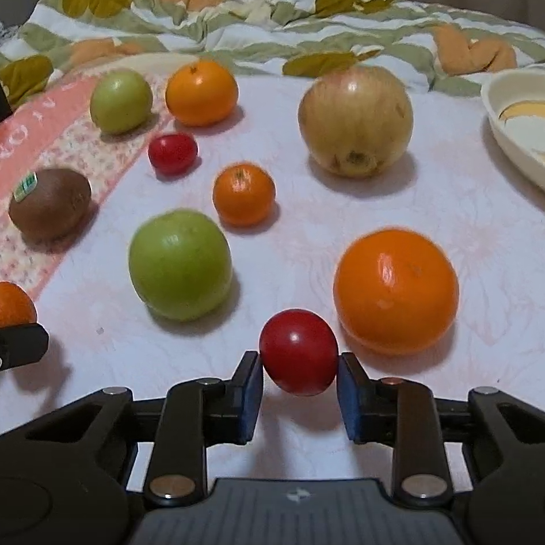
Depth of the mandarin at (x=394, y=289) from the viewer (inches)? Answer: 6.9 in
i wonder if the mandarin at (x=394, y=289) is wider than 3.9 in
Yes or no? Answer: No
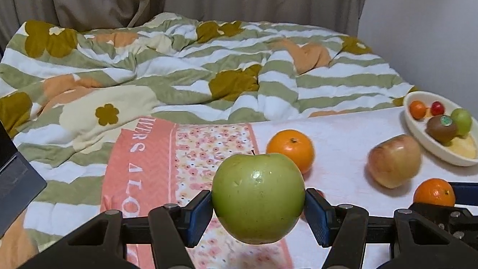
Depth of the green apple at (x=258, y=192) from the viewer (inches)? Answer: 4.9 in
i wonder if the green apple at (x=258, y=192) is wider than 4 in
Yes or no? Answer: No
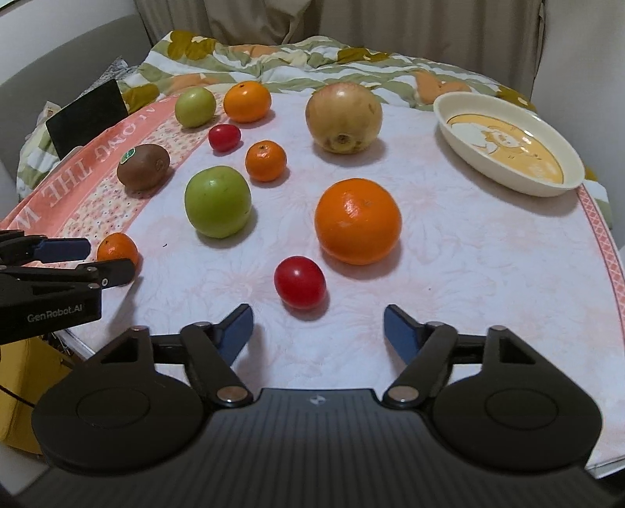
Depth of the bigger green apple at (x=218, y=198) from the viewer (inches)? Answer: 7.6 in
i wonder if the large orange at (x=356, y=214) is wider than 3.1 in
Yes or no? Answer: No
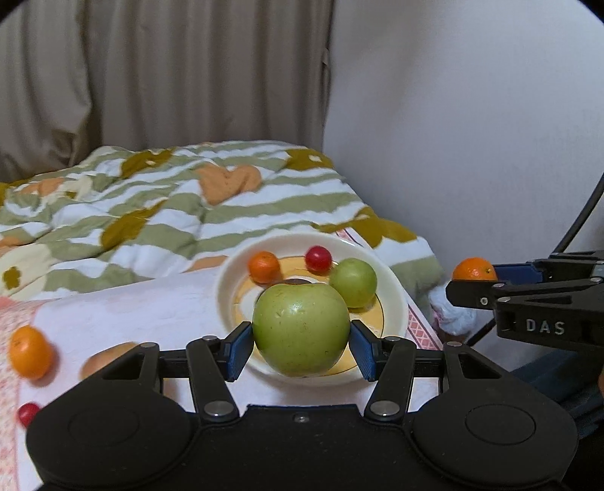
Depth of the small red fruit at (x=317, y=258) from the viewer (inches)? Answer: 13.1 in
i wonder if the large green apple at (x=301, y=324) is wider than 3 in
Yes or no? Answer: No
